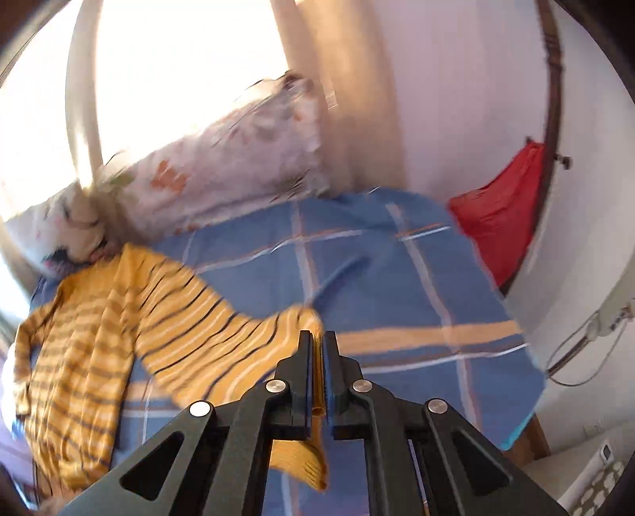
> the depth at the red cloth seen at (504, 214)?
419mm
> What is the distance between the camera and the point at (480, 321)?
231mm
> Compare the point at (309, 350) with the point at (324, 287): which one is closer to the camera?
the point at (309, 350)
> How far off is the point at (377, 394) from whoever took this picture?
67mm
